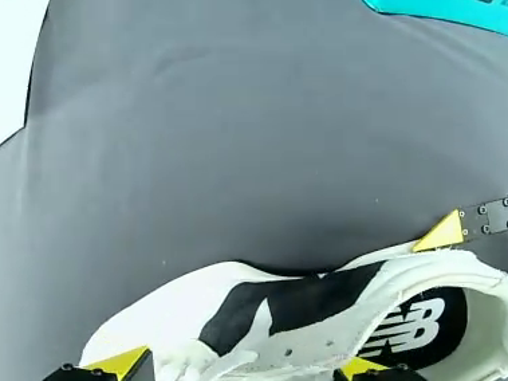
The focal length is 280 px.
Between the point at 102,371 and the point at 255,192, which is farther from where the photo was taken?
the point at 255,192

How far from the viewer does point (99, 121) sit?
9.01 inches

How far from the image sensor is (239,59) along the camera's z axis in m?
0.23

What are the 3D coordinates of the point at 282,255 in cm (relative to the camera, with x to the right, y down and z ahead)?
(2.0, 4.4, 19.1)

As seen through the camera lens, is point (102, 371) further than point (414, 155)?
No

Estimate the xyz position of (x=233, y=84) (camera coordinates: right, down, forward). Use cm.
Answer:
(-1.5, -8.9, 22.2)

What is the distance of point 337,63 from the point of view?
0.719 ft

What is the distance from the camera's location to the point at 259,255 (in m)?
0.19

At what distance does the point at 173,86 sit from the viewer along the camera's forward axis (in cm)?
22.7

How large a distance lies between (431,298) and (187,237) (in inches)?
6.73

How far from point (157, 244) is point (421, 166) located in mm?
213

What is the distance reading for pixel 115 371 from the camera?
7.0 centimetres

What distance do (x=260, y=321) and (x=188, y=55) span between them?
225 mm

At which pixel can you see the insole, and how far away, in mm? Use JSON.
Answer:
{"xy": [427, 323], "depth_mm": 135}

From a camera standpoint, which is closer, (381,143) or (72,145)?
(381,143)

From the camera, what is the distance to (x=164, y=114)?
222 mm

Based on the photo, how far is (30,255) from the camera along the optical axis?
0.688ft

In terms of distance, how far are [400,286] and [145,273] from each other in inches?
6.83
